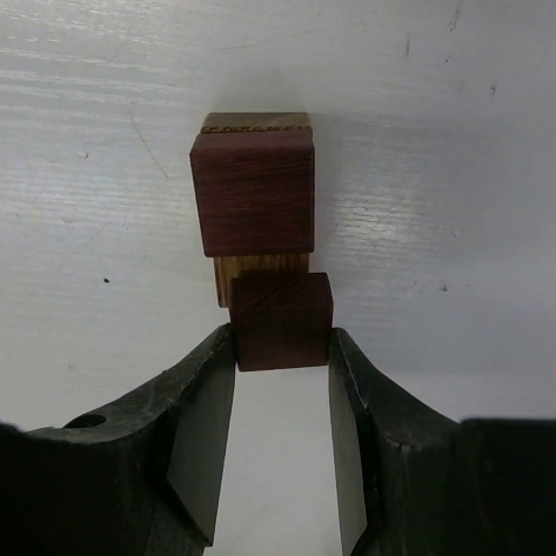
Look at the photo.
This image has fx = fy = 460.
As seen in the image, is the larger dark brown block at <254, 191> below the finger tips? No.
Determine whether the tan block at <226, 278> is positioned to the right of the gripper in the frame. No.
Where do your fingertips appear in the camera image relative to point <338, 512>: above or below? Above.
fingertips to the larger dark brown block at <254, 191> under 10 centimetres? Yes.
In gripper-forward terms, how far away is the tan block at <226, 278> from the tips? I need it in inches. 0.5 inches.
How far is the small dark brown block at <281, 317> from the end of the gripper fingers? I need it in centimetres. 1.7 centimetres.
